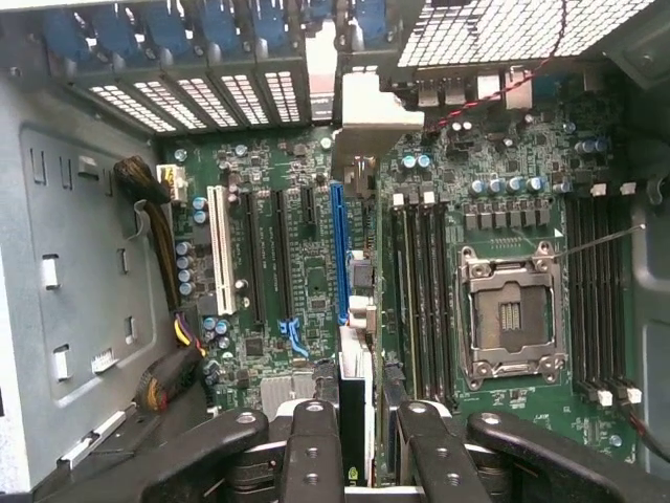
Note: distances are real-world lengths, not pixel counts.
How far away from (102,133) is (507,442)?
9.03 inches

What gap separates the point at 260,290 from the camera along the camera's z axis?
28.4cm

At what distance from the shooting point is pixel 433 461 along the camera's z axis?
0.083 metres

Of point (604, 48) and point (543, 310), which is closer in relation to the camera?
point (604, 48)

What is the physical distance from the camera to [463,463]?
0.270 ft

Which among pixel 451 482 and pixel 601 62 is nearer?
pixel 451 482

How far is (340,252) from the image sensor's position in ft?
0.919

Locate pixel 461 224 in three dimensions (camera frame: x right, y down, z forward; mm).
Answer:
(89, -22, 288)

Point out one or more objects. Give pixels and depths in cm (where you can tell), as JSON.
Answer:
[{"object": "gpu", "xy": [353, 398]}, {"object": "square silver CPU socket", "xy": [510, 320], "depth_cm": 29.0}]

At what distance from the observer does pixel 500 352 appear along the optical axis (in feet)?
0.948

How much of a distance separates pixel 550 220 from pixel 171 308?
0.271 meters

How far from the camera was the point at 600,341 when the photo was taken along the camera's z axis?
11.49 inches

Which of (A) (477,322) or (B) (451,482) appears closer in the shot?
(B) (451,482)

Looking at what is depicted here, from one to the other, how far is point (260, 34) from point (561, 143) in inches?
8.88

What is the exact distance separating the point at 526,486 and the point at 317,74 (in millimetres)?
185

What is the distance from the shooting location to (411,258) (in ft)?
0.938

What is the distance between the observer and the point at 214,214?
271 mm

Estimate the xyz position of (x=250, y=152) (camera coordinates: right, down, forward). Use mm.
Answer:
(-57, -72, 283)
